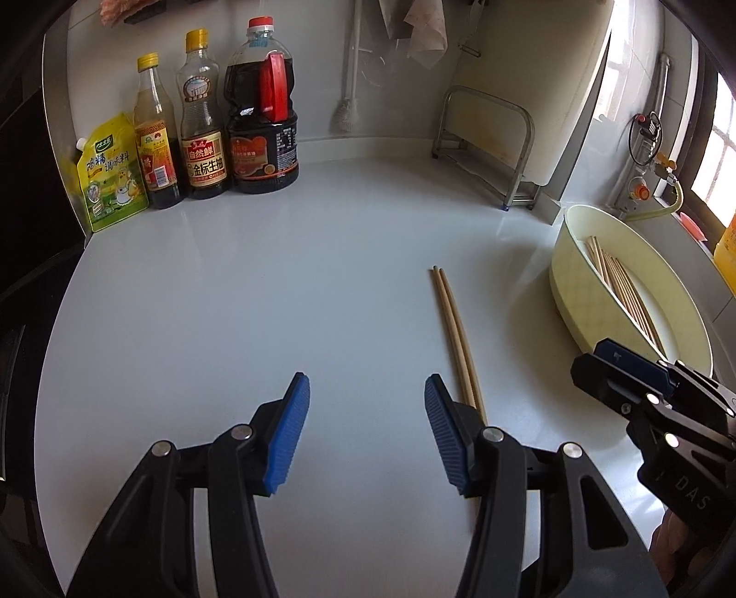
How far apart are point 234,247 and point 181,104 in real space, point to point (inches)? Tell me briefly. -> About 9.2 inches apart.
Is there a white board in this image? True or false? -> True
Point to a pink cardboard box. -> I can't tell, because I don't see any pink cardboard box.
